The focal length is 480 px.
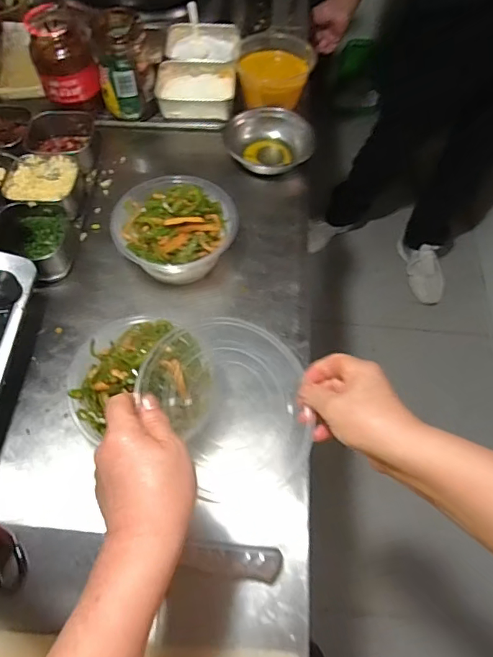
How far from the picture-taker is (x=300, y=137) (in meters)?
0.792

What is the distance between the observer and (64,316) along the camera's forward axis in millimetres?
646

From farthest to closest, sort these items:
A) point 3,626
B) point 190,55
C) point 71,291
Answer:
point 190,55 → point 71,291 → point 3,626

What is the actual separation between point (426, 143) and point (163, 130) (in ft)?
2.790

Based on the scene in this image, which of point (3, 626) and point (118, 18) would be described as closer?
point (3, 626)

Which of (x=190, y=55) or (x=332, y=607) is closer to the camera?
(x=190, y=55)

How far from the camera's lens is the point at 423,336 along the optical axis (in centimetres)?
159.1

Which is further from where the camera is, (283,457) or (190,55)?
(190,55)

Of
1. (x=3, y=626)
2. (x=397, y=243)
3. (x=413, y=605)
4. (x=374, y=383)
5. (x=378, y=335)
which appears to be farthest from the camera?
(x=397, y=243)

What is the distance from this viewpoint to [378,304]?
1.794 metres

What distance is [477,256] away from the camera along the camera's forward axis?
5.397ft

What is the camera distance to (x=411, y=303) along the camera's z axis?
1.616 meters

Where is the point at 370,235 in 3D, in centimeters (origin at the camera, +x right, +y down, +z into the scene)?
(43.6, -32.9, 170.6)

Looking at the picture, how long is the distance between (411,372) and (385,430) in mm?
1229

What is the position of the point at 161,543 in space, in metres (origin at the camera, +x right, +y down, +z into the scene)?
(-0.056, 0.141, 0.319)

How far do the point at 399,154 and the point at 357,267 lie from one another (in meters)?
0.439

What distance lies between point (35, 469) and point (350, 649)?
3.229ft

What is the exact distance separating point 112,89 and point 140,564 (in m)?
0.753

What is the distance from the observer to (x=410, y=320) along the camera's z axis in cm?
160.7

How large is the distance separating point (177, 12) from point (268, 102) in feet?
1.465

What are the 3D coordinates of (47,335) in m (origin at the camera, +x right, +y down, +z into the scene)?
(-0.259, 0.009, 0.624)

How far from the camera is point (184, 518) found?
0.336 meters

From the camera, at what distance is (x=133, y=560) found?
308 mm
